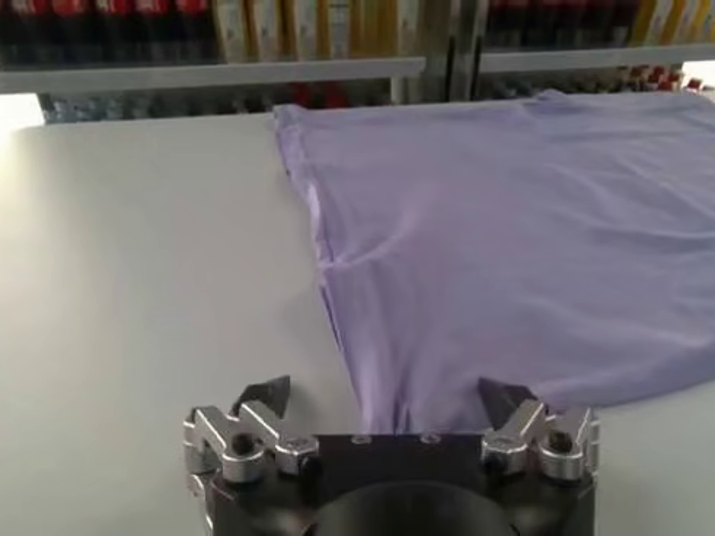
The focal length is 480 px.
1. What's nearer the camera in this picture, the surface at (137, 26) or the surface at (150, 166)?
the surface at (150, 166)
2. What's nearer the camera in this picture, the surface at (380, 418) or the surface at (270, 312)?
the surface at (380, 418)
3. What's nearer the camera in this picture, the surface at (616, 472) or the surface at (574, 111)?
the surface at (616, 472)
4. How far is the surface at (150, 166) located from the surface at (270, 312)?
roughly 23.3 centimeters
5. Work out how far the surface at (616, 472) is from the surface at (574, 111).
roughly 46.5 centimeters
6. Guess how far the surface at (392, 227) is from the lens.
roughly 34.8 centimeters
7. how far is it the surface at (380, 418) to the surface at (137, 26)
roughly 95.6 centimeters
